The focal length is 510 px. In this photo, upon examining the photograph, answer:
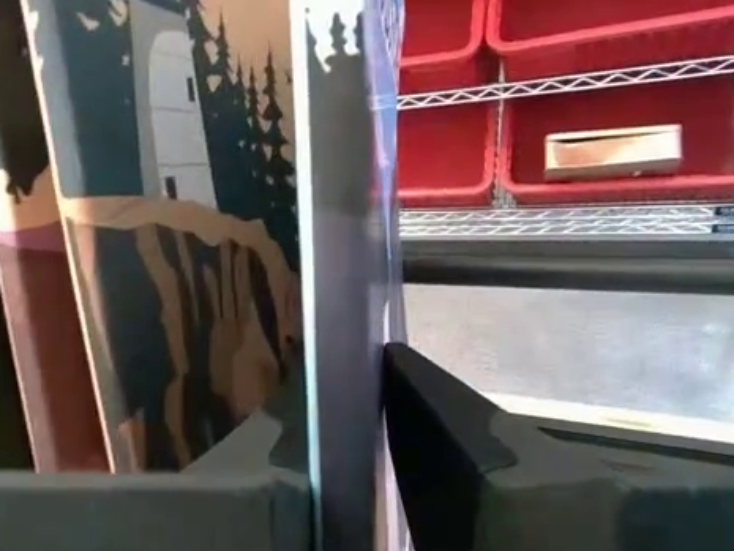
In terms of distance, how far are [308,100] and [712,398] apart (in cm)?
133.1

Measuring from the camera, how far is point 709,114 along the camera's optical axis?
1148 millimetres

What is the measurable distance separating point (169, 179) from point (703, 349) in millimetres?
1386

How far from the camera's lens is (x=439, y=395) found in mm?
80

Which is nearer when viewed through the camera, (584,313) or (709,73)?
(709,73)

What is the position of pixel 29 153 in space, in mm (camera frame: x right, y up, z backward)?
(-55, 20, -78)

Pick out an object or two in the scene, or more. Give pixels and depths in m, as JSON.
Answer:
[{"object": "upright book", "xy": [330, 231], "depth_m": 0.066}]

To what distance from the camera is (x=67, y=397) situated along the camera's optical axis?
8.8cm

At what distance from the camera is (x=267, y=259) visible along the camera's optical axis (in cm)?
12.9

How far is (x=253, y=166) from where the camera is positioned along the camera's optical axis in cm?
12.3

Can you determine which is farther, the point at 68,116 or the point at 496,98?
the point at 496,98

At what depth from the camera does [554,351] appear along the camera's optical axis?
1296 mm

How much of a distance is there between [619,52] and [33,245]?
114.1 centimetres

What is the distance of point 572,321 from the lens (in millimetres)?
1344

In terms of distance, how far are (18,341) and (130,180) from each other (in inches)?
1.33

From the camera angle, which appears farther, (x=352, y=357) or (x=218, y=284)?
(x=218, y=284)

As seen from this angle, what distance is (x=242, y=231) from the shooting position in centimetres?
11.8

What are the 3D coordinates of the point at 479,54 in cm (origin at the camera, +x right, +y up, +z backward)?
(23.6, 47.0, -111.6)
